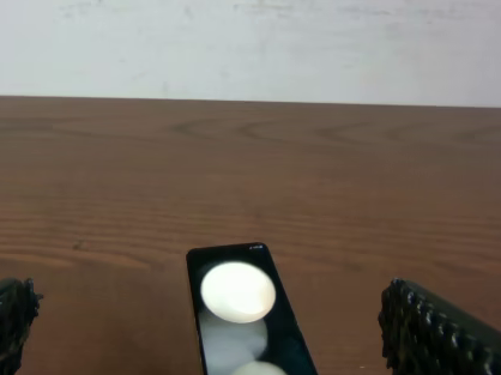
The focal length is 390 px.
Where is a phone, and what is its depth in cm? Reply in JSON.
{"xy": [252, 346], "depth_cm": 25.6}
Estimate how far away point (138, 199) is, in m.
0.396
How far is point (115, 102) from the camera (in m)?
0.600
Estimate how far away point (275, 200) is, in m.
0.399
